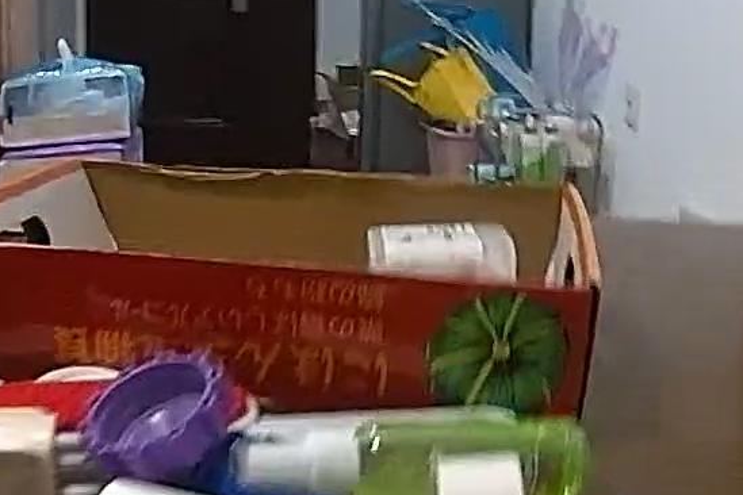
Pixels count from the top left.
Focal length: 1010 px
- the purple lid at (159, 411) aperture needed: 5.4 centimetres
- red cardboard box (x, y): (244, 323)
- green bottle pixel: (548, 464)
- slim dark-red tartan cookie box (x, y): slim dark-red tartan cookie box not found
